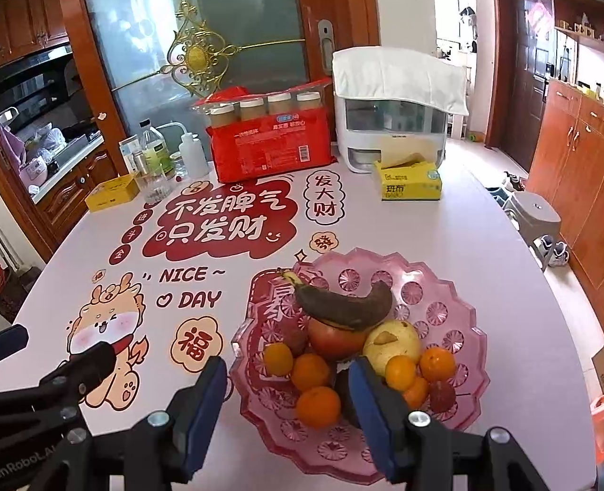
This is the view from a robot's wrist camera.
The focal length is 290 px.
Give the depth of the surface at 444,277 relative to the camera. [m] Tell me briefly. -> It's roughly 0.42 m from the lens.
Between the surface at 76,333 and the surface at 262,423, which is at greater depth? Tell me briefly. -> The surface at 76,333 is the more distant one.
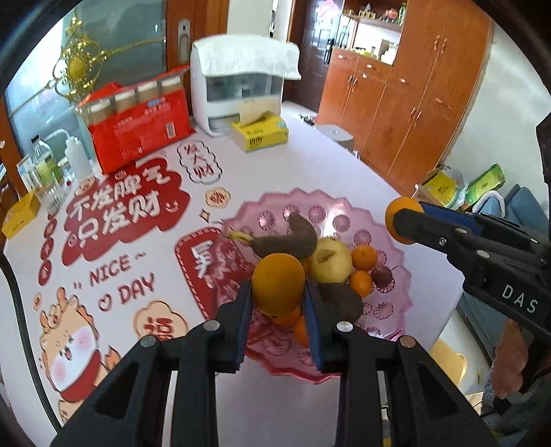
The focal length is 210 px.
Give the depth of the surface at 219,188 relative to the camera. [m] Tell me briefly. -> It's roughly 0.42 m from the lens.
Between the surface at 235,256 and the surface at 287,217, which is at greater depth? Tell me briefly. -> The surface at 287,217 is the more distant one.
